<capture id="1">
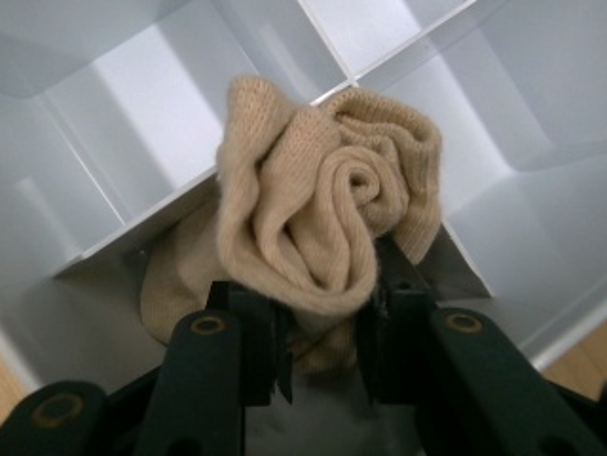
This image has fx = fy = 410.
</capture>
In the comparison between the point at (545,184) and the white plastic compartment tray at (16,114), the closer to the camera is the white plastic compartment tray at (16,114).
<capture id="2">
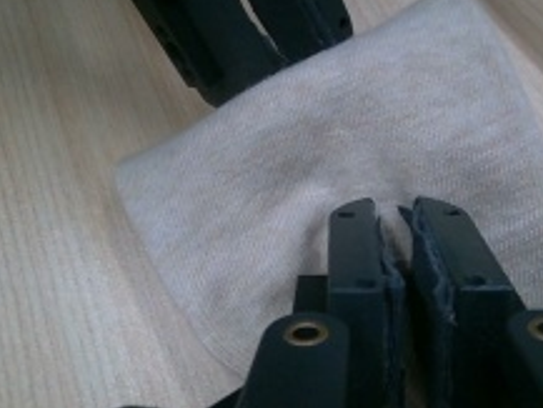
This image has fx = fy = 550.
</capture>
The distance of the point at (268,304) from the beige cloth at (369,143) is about 32 mm.
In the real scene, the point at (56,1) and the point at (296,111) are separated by 118 mm, point to point.
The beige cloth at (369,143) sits 91 mm from the camera.
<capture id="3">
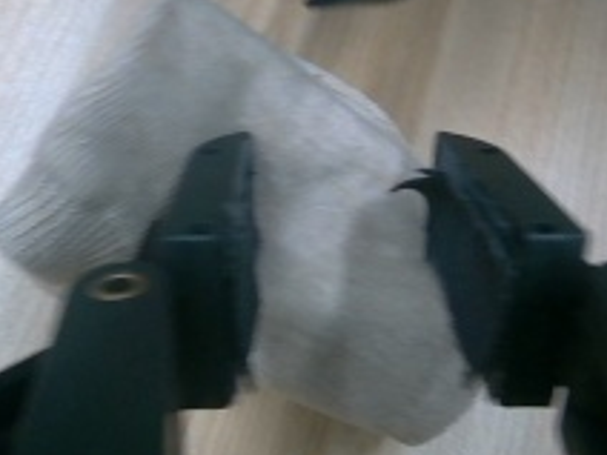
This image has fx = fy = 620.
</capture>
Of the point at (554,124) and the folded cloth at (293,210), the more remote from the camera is the point at (554,124).
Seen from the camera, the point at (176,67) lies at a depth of 102 mm.
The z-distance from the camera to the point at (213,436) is 123 mm.
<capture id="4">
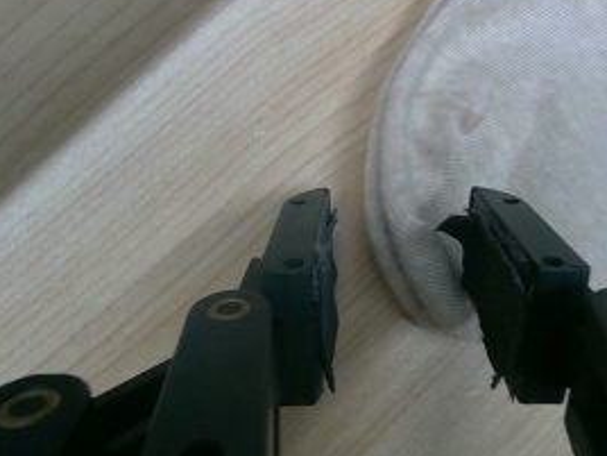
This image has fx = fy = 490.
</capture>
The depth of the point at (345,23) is 112 mm.
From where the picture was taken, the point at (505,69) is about 111 mm away.
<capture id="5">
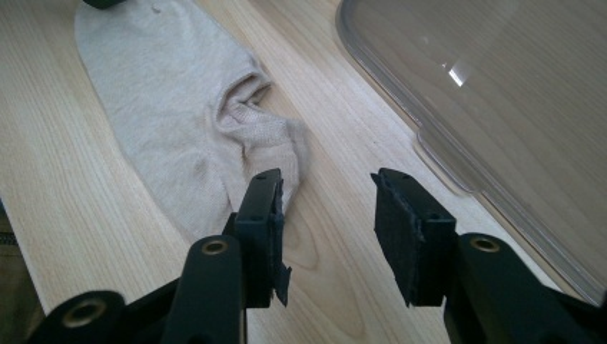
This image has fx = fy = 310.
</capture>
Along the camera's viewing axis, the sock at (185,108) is 178 mm out.
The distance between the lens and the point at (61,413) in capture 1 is 50 mm.
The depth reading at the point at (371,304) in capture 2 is 66 mm.
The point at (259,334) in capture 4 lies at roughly 67 mm from the camera.
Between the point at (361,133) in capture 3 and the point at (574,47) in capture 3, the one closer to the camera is the point at (361,133) in capture 3.
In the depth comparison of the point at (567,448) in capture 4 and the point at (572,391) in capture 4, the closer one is the point at (572,391) in capture 4.
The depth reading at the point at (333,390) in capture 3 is 104 mm.
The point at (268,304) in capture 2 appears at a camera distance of 94 mm.
